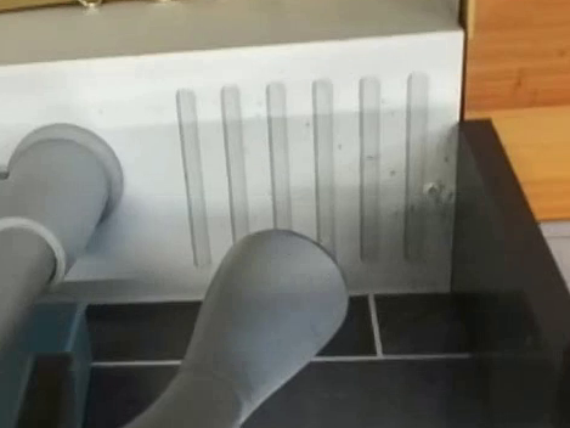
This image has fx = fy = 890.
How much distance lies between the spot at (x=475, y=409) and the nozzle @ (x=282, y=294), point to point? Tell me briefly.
About 12.5 cm apart.

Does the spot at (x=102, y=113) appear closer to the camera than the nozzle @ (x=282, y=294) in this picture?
no

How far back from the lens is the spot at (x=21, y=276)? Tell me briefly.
Close to 30.6 cm.

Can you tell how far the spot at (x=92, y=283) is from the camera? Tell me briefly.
Somewhere near 41.7 cm.

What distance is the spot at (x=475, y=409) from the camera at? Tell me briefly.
Looks like 33.6 cm.

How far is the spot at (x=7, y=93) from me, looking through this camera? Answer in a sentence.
It's roughly 37.8 cm from the lens.

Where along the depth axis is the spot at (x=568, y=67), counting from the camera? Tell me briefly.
About 36.9 cm.

